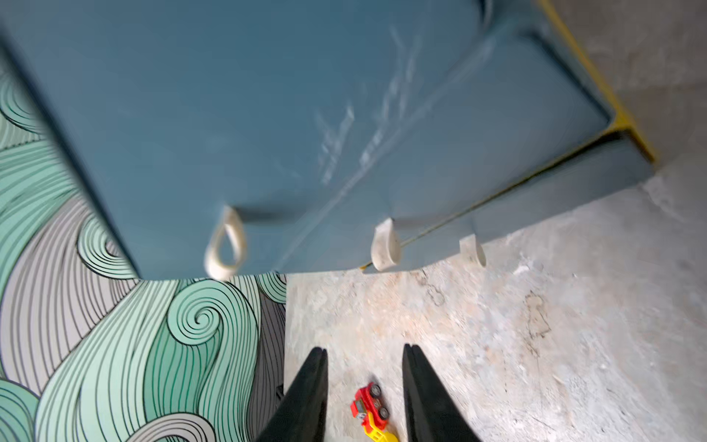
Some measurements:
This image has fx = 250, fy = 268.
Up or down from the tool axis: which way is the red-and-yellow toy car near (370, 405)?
down
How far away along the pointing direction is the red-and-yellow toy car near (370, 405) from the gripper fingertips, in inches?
around 4.0 inches
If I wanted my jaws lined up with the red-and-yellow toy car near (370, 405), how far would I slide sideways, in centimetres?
right by 1.4 centimetres
